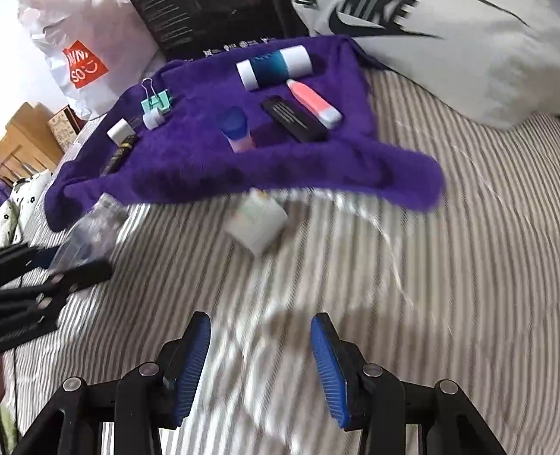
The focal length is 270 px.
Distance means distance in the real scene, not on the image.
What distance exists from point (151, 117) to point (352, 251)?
26.8 cm

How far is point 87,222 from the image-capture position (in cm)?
16.5

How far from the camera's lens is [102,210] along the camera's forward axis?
17.0 centimetres

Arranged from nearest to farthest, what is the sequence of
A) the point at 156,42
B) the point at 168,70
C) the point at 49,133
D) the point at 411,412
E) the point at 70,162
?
the point at 411,412
the point at 70,162
the point at 168,70
the point at 156,42
the point at 49,133

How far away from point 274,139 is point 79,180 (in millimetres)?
228

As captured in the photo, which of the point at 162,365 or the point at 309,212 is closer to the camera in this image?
the point at 162,365

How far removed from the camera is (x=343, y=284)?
0.146m

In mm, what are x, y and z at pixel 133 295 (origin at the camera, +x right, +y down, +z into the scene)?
(-112, 50, 176)

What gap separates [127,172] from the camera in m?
0.196

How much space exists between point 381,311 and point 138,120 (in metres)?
0.352

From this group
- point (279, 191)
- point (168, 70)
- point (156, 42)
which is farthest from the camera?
point (156, 42)

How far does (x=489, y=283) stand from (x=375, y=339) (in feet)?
0.266

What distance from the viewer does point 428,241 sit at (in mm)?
146

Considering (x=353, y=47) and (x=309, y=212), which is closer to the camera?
(x=309, y=212)

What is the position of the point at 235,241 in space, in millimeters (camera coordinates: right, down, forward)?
(-30, 9, 179)

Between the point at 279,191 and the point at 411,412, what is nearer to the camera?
the point at 411,412

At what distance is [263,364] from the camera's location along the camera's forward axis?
0.132 meters

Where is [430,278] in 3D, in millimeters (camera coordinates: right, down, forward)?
(88, 28, 135)

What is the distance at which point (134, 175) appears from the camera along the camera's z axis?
0.630 ft

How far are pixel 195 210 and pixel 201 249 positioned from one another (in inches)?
1.45

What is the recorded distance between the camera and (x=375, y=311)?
0.440 feet

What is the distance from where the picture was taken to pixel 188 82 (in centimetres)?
31.1

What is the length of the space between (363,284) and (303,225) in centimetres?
5.5
